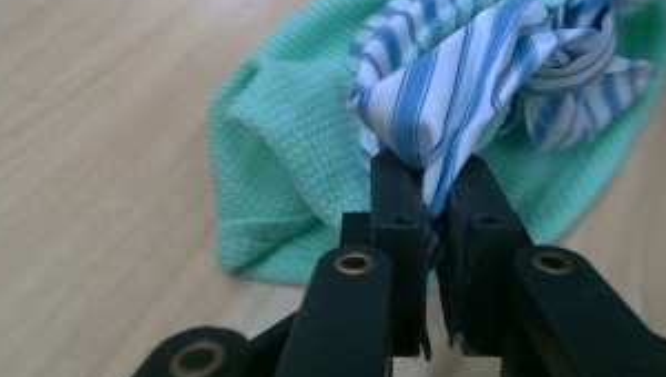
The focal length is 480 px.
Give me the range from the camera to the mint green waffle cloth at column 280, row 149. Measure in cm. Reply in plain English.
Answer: 12.3 cm, roughly.
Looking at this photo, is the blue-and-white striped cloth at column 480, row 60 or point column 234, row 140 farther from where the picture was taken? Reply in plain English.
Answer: I think point column 234, row 140.
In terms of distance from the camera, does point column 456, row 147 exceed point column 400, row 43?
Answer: no
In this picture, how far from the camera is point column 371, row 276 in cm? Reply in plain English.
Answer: About 7.0 cm.
